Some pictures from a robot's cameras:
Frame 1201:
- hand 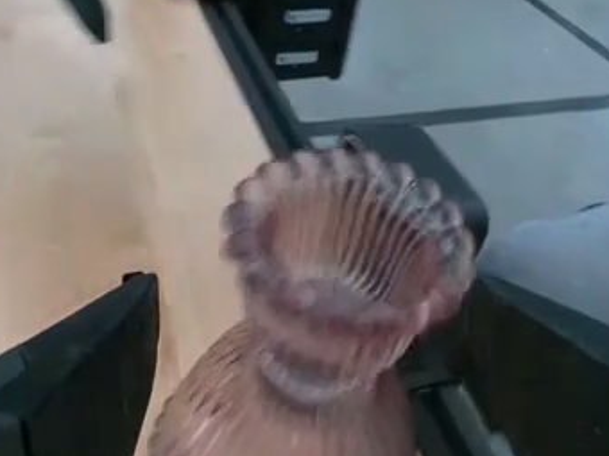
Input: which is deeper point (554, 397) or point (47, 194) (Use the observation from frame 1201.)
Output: point (47, 194)
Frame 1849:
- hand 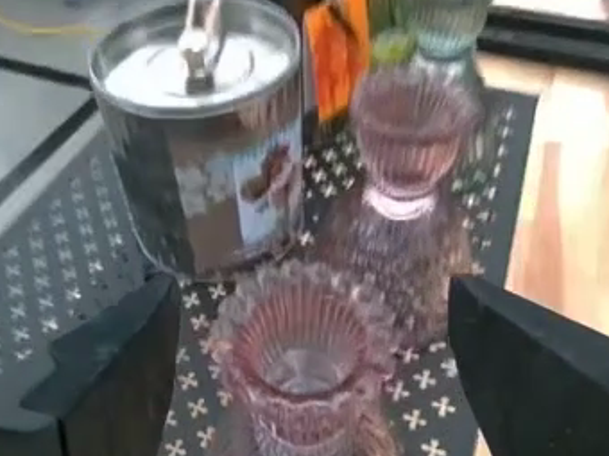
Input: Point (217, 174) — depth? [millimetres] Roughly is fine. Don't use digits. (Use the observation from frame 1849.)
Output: one hundred ninety-five millimetres
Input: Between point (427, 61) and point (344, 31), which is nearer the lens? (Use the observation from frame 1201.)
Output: point (344, 31)
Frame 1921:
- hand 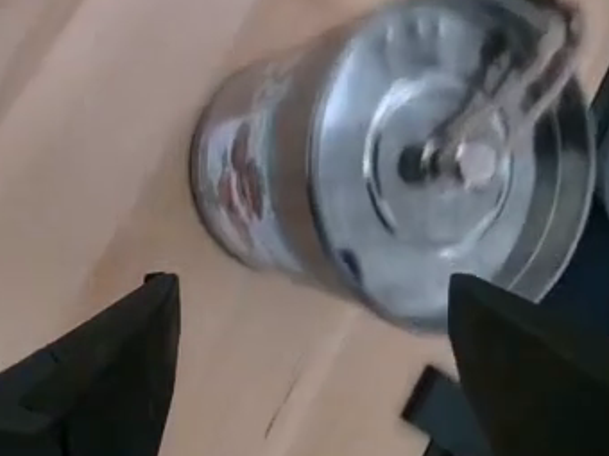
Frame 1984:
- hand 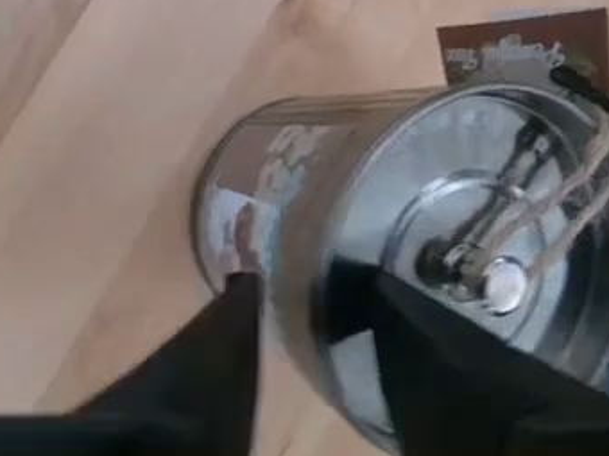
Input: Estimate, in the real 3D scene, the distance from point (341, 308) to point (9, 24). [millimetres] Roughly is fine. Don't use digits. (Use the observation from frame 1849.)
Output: two thousand four hundred seventy-two millimetres
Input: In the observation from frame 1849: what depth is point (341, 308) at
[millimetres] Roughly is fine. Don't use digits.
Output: one hundred thirty-four millimetres
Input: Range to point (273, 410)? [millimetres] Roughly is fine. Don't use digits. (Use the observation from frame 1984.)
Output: two hundred millimetres
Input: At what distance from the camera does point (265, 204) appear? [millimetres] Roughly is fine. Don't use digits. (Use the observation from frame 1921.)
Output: one hundred thirty-eight millimetres
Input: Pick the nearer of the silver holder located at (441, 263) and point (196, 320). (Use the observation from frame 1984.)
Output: point (196, 320)
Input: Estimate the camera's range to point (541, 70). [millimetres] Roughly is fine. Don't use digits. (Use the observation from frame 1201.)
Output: two thousand one hundred sixty-one millimetres
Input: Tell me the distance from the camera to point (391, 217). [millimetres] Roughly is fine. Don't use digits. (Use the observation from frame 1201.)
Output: ninety-eight millimetres
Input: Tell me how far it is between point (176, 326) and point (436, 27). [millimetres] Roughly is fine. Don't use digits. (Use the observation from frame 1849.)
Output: one hundred eighty-nine millimetres
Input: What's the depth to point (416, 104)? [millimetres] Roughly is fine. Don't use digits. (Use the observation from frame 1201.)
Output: one thousand eight hundred seventy-one millimetres
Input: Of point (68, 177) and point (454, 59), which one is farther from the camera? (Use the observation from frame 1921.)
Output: point (68, 177)
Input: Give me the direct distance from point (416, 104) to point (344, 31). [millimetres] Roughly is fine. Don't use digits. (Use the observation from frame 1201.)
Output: one thousand three hundred fourteen millimetres
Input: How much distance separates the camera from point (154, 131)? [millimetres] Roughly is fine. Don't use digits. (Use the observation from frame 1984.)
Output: one hundred sixty-six millimetres
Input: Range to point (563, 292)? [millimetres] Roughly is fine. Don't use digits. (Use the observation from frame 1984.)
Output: one hundred thirty-two millimetres
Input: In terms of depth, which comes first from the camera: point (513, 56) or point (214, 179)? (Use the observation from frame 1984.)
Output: point (513, 56)
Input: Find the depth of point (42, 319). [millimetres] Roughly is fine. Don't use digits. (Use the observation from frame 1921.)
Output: one hundred seventy-seven millimetres
